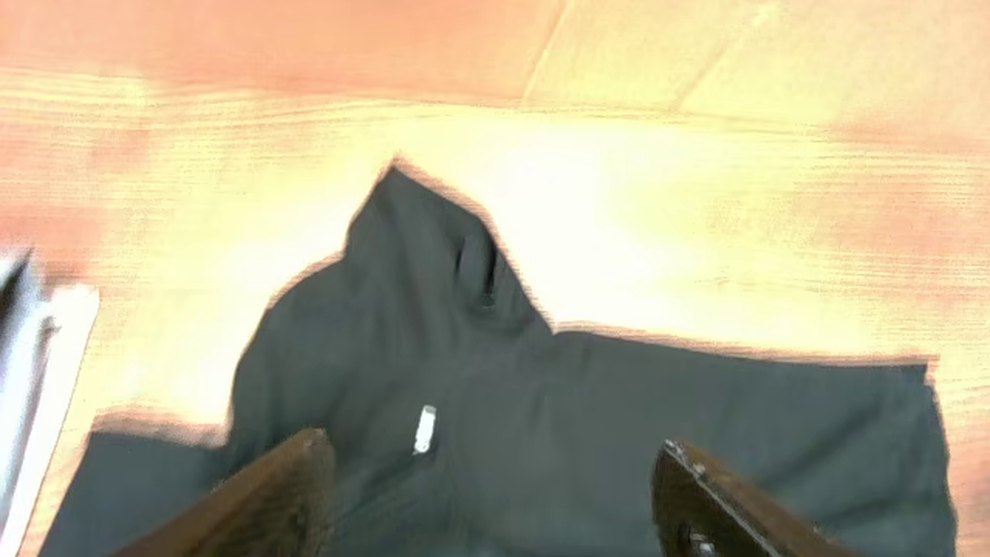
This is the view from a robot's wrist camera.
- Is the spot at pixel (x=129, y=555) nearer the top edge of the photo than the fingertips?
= no
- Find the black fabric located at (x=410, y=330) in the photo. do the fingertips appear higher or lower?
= lower
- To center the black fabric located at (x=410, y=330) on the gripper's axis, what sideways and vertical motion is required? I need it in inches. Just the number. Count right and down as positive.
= [-2.4, 4.6]
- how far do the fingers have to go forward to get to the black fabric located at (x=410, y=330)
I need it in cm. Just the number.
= 23.4
